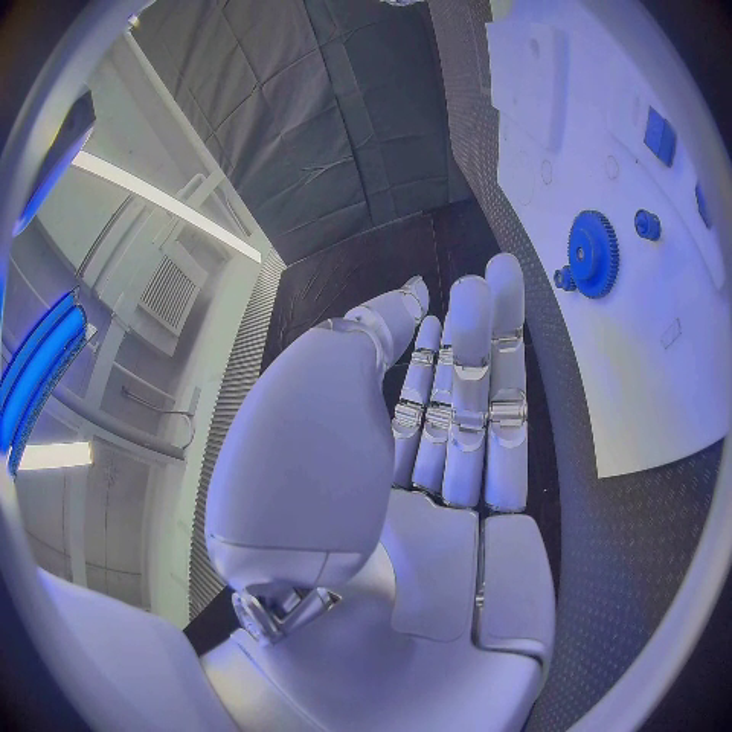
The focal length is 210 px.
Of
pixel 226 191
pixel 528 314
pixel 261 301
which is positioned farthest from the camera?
pixel 226 191

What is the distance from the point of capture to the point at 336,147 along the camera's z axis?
77.5 centimetres

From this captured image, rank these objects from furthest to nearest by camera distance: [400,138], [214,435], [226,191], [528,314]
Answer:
[226,191], [214,435], [400,138], [528,314]

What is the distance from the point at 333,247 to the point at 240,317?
805 millimetres

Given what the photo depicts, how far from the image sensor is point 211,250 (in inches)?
65.36

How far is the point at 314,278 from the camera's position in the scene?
1.167m

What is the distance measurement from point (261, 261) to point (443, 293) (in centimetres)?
158.5

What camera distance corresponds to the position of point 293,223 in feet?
3.639

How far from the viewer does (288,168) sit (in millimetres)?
839

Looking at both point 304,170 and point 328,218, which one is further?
point 328,218

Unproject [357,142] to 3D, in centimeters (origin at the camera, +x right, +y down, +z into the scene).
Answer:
(-6.0, -86.0, 75.6)

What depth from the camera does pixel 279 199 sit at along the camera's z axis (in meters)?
0.973

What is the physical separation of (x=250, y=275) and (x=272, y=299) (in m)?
0.536

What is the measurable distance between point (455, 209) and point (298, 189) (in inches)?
33.65

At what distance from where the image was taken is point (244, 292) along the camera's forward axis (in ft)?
4.822

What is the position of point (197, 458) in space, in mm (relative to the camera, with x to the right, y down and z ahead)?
(-1080, 449, 977)

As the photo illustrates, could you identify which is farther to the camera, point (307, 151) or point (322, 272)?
point (322, 272)

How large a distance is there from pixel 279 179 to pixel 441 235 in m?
0.889

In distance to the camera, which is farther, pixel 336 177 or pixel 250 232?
pixel 250 232

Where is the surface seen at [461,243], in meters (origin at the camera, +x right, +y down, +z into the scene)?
(0.410, -0.453, 0.813)

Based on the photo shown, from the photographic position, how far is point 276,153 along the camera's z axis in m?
0.764

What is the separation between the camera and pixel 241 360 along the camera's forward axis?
1155 millimetres

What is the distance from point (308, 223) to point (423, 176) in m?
0.699
